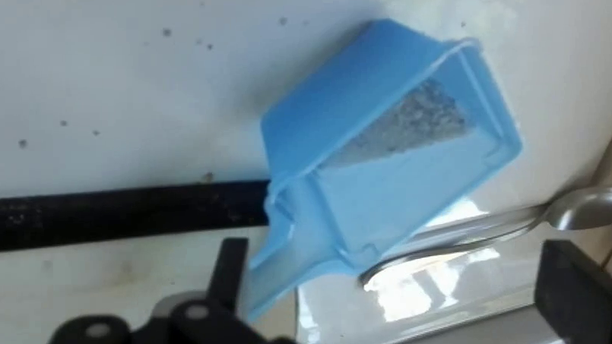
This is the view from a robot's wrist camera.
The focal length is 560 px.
Depth comparison of the surface at 158,222 and the surface at 551,173: the farther is the surface at 551,173.
From the viewpoint of this photo, the surface at 315,2 is 7.1 inches away.
Relative to the camera, the surface at 19,200 sits at a depth of 7.1 inches.
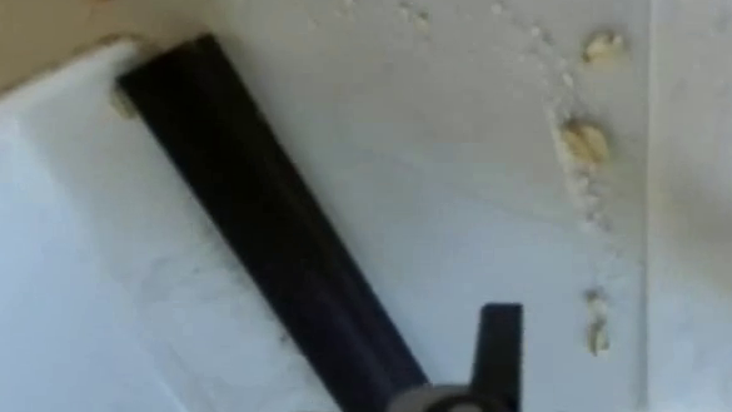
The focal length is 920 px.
From the viewpoint of this photo, the surface at 222,286 is 7.4 inches away.
Relative to the camera, the surface at 185,139 sits at a depth of 7.0 inches.
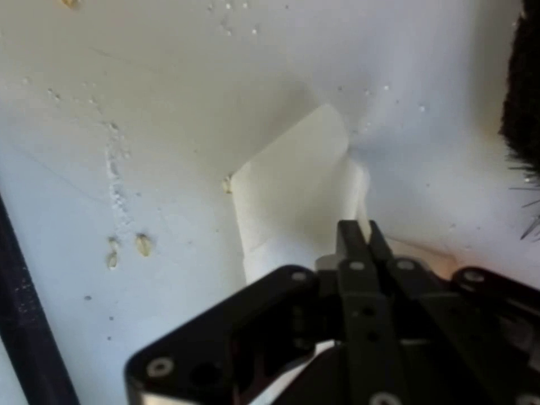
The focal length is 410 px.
From the viewpoint of this photo, the surface at 285,212 is 7.2 inches away.
Relative to the camera, the surface at 383,259 sits at a depth of 5.3 inches.
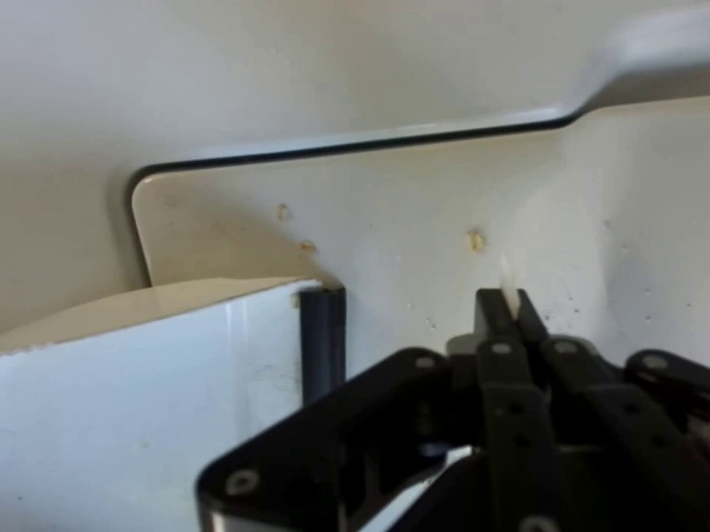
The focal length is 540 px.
From the viewpoint of this photo, the surface at 222,94 is 8.1 inches away.
Relative to the camera, the surface at 659,52 sits at a depth of 7.5 inches.
